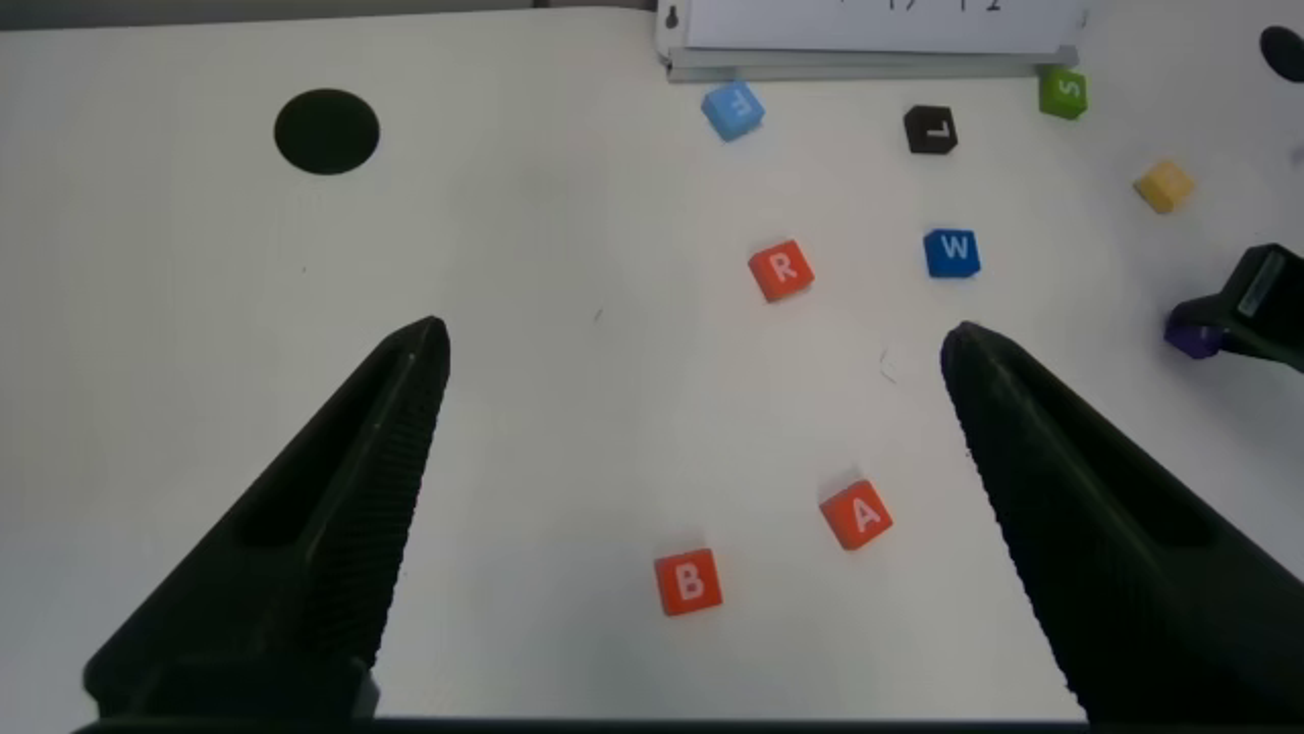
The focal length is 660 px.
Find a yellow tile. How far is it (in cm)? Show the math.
Location: (1162, 184)
Endpoints: (1149, 170), (1183, 204)
Apparent size = √((1183 - 1149)² + (204 - 170)²) = 48 px
True size ≈ 3.6 cm
Distance from the camera = focal length × true size / apparent size = 660 × 3.6 / 48 = 49.5 cm
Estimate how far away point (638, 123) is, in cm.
43.1
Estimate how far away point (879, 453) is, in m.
0.404
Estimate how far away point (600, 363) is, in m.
0.384
